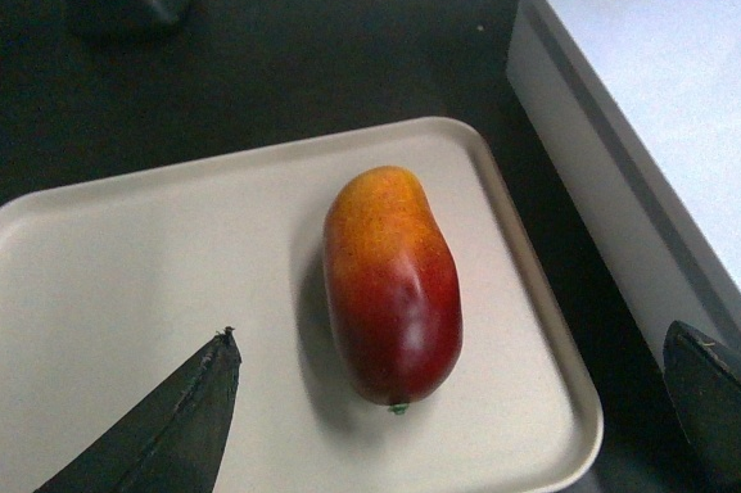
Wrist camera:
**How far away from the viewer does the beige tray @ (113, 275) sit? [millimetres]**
The camera is 287 millimetres from the beige tray @ (113, 275).

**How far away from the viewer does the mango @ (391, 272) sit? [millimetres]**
The camera is 214 millimetres from the mango @ (391, 272).

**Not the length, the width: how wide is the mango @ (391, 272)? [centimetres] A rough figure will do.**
Probably around 6 centimetres.

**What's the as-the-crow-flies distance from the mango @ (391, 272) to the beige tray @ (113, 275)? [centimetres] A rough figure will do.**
It's about 17 centimetres.

